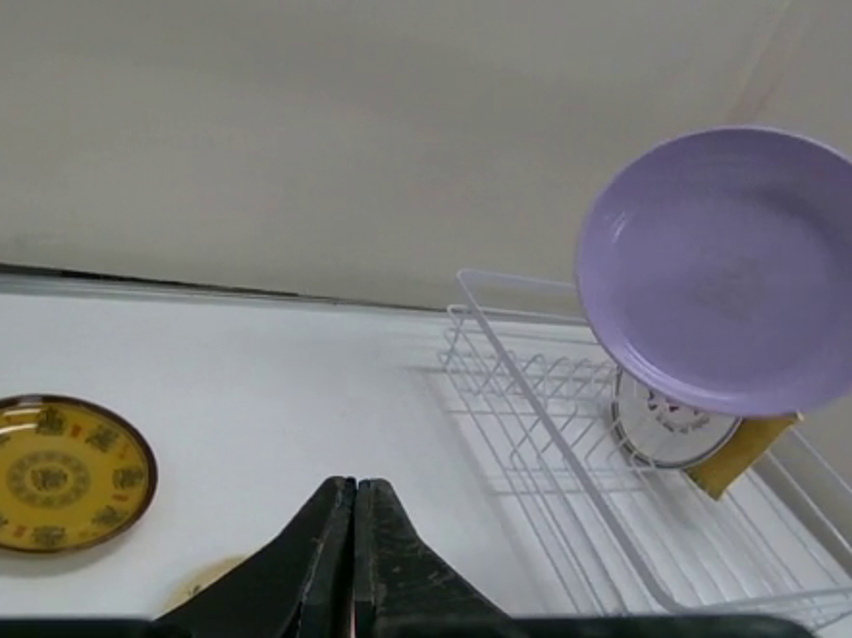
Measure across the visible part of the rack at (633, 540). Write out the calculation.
True size: about 46.5 cm
Edge pixels: (441, 363), (839, 618)
Size in pixels = sqrt((839 - 441)^2 + (618 - 363)^2) = 473 px
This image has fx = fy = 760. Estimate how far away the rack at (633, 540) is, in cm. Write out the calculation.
Depth = focal length * true size / size in pixels = 760 * 46.5 / 473 = 74.7 cm
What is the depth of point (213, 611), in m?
0.081
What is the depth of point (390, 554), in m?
0.100
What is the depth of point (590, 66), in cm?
79.6
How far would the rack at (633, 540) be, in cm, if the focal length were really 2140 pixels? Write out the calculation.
Depth = focal length * true size / size in pixels = 2140 * 46.5 / 473 = 210.4 cm
